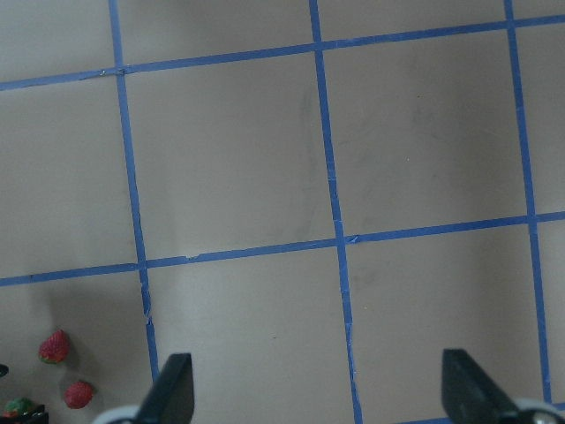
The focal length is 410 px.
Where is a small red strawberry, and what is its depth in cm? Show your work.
Pixel: (54, 349)
Edge pixels: (46, 340), (64, 358)
Size in pixels = sqrt((64 - 46)**2 + (358 - 340)**2) = 25 px
Physical size ~ 3.0 cm
Depth = focal length * physical size / size in pixels = 410 * 3.0 / 25 = 49.2 cm
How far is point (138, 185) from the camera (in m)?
0.497
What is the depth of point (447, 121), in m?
0.498
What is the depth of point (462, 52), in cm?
49.5
